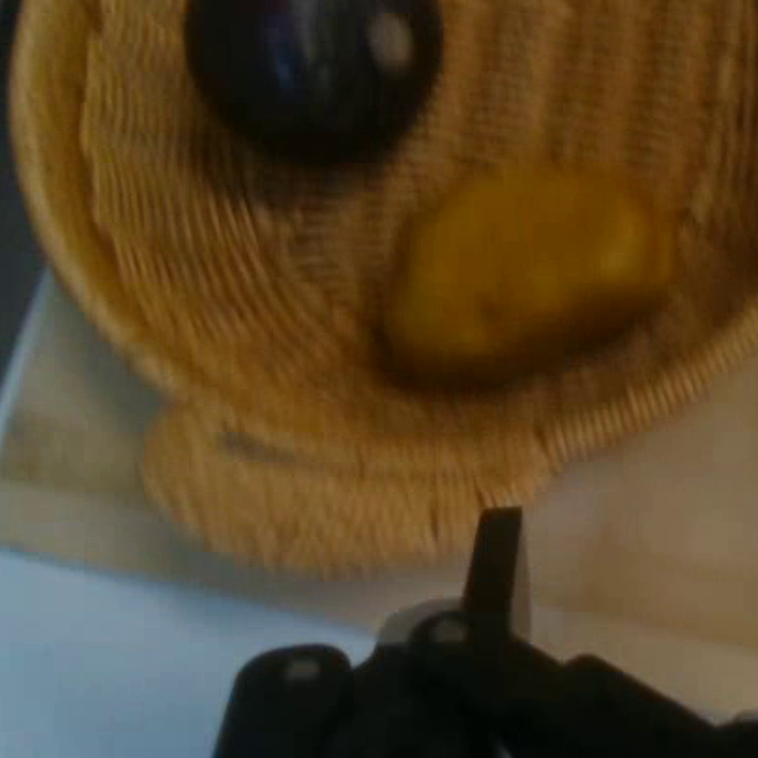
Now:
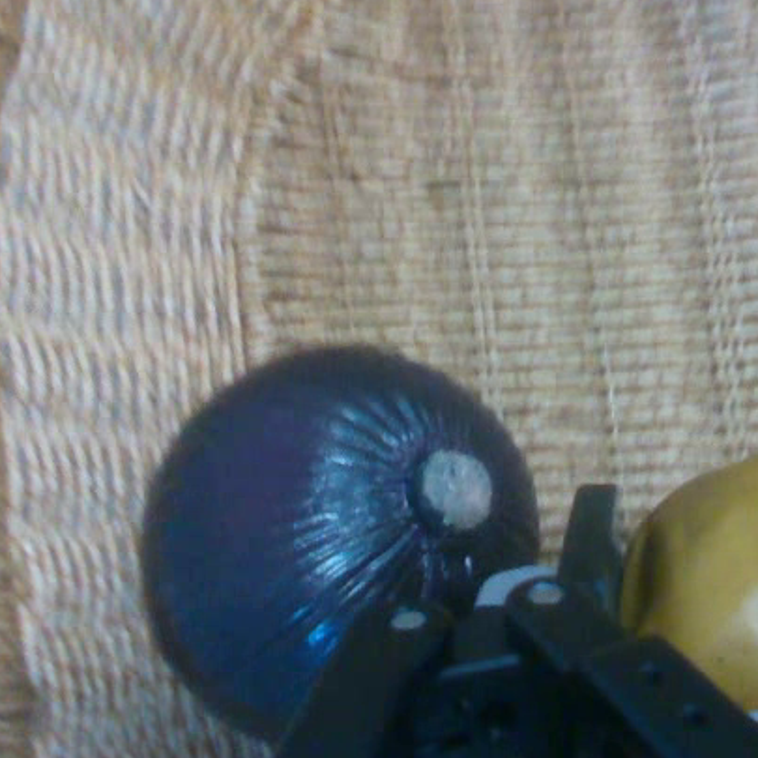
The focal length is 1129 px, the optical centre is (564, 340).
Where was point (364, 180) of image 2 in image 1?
out of view
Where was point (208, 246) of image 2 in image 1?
out of view
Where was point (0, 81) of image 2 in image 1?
out of view
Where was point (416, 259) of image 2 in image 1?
out of view
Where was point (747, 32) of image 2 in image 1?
out of view
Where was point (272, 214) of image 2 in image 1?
out of view
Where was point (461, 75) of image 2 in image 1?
out of view
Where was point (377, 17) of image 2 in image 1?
out of view
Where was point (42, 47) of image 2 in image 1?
out of view
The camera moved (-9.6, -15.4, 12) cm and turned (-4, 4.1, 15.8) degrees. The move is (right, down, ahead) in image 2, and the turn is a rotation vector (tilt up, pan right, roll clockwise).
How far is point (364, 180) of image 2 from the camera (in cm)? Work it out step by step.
In image 1: out of view, so can't triangulate
Estimated depth ≈ 28.8 cm
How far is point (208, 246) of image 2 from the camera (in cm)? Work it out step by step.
In image 1: out of view, so can't triangulate
Estimated depth ≈ 28.0 cm
